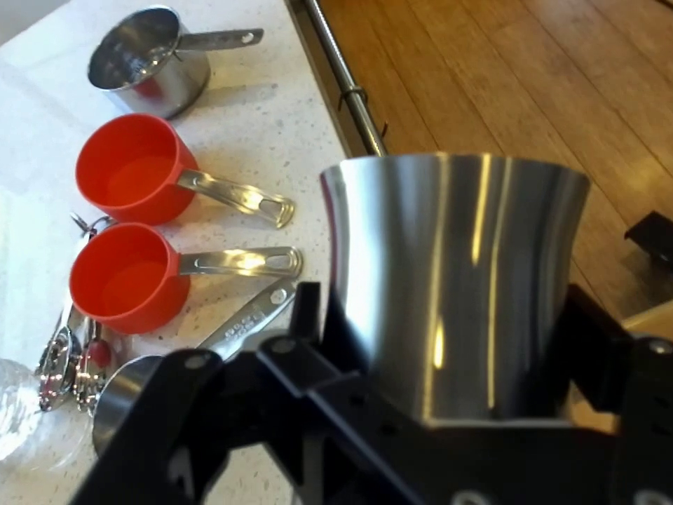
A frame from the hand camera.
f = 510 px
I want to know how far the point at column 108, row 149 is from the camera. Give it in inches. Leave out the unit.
14.0
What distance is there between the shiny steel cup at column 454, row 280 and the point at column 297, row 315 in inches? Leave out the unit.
1.7
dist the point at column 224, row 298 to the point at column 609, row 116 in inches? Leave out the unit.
46.6
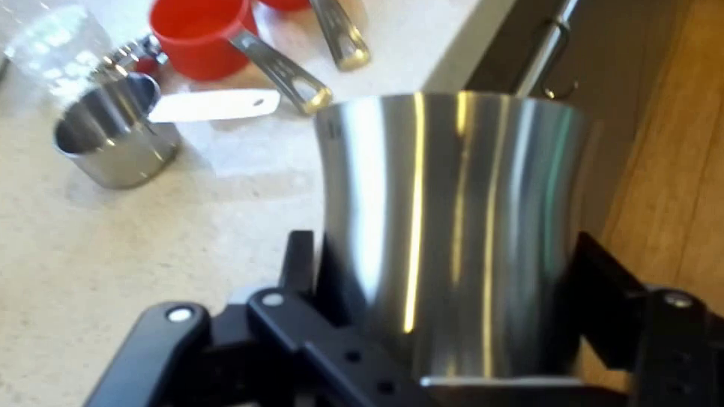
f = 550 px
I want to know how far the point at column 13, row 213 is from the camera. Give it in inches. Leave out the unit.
12.1
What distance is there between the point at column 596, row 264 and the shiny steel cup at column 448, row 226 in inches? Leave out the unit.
1.8
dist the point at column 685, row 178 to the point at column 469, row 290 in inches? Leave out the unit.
49.6
